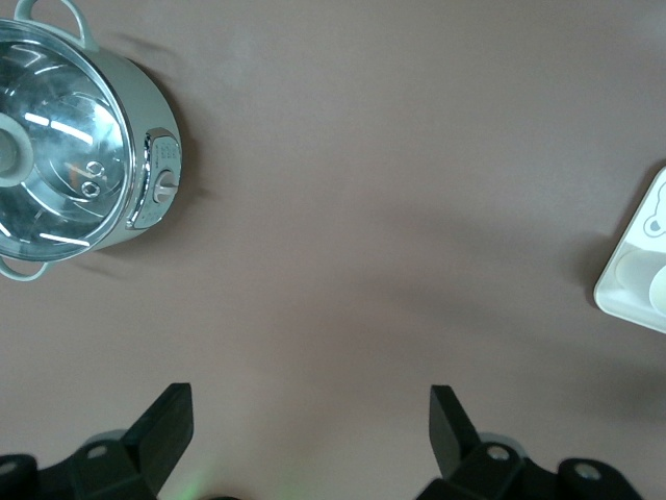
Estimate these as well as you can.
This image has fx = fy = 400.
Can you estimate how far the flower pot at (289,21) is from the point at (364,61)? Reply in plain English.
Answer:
No flower pot in view, so I can't say.
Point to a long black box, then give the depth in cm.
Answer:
I can't find the long black box in this picture.
Check whether the camera can see a pot.
Answer:
Yep.
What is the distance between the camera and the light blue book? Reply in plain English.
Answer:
I can't answer that: there isn't a light blue book in the photo.
